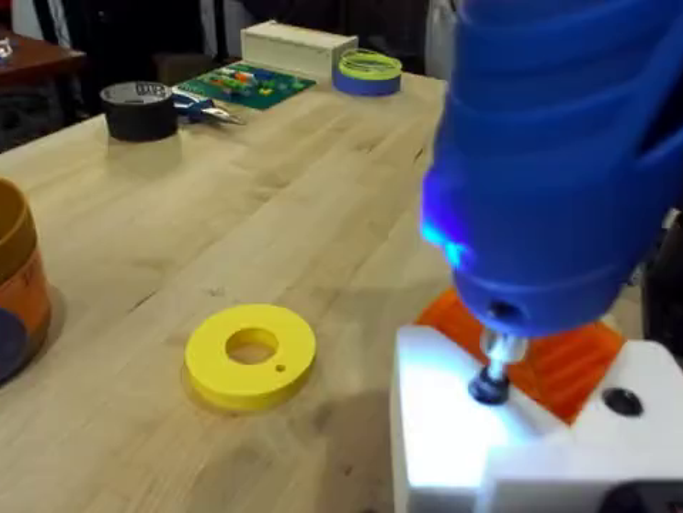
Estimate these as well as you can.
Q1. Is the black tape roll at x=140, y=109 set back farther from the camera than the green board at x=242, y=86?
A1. no

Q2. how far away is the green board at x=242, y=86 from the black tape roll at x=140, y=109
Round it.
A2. It's about 23 centimetres.

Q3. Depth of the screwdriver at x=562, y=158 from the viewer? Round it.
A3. That's 10 centimetres.

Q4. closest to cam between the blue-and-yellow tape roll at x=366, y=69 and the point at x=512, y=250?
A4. Looks like the point at x=512, y=250.

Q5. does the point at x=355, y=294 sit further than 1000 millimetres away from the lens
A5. no

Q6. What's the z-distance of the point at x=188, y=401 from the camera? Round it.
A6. It's roughly 35 centimetres from the lens.

